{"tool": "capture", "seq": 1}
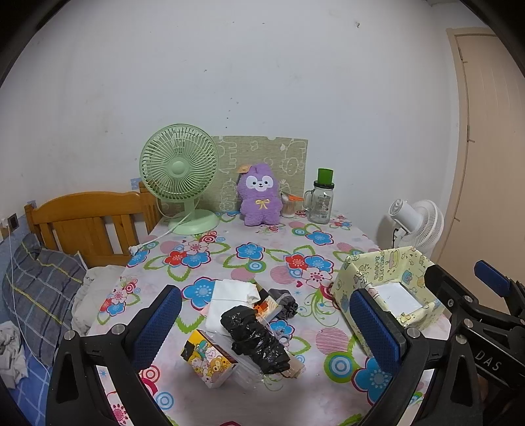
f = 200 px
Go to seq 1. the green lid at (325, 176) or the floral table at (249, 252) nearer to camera floral table
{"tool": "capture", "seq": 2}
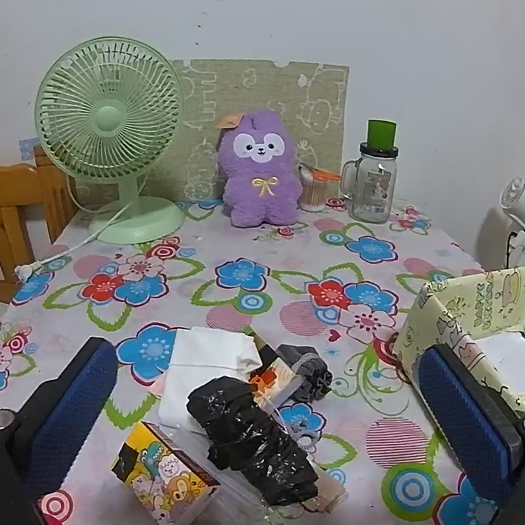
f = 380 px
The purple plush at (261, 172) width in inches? 5.3
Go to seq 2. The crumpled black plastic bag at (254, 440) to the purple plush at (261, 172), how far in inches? 18.5
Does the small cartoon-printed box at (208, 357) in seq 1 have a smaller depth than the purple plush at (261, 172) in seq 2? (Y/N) Y
